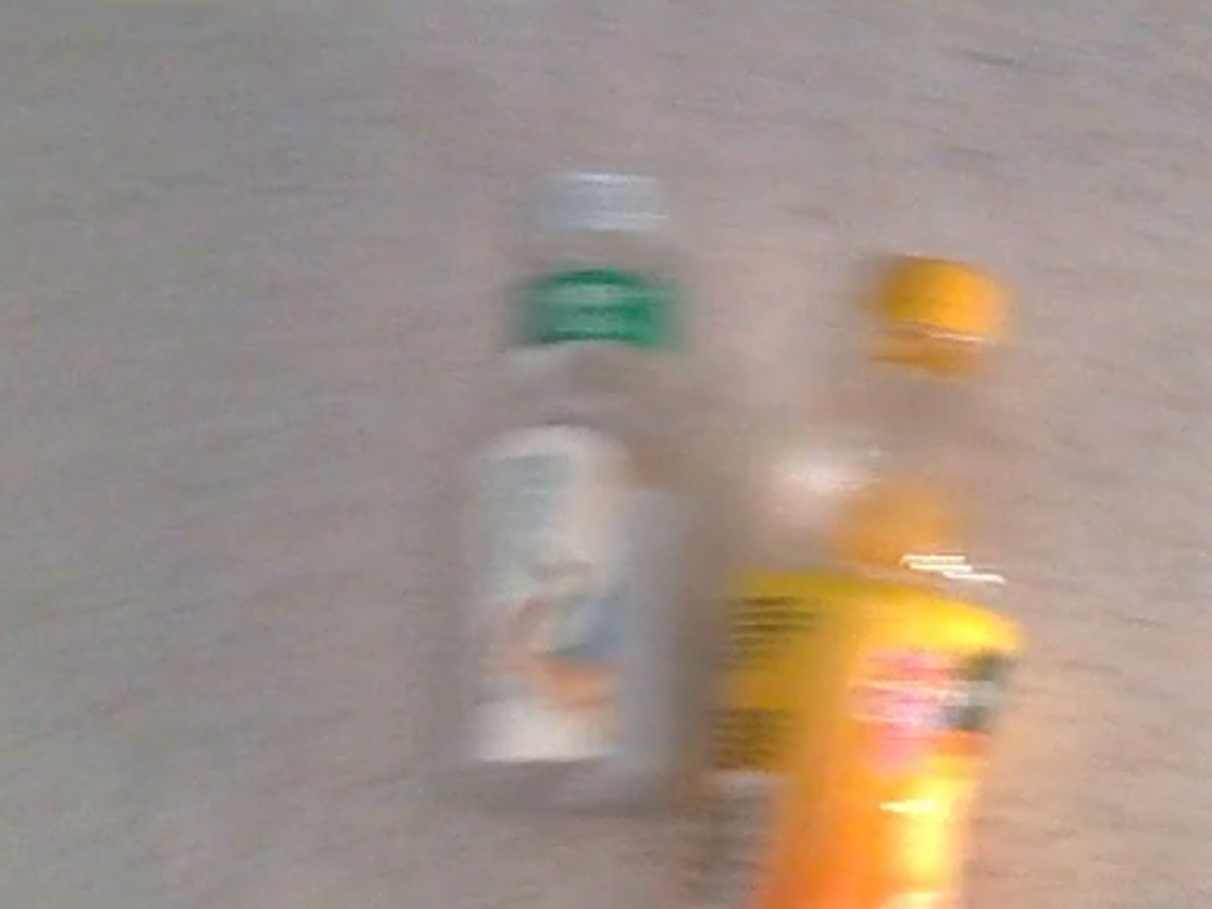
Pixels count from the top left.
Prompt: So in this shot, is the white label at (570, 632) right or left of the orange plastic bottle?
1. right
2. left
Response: 2

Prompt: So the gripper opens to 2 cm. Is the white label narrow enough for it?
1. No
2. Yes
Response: 1

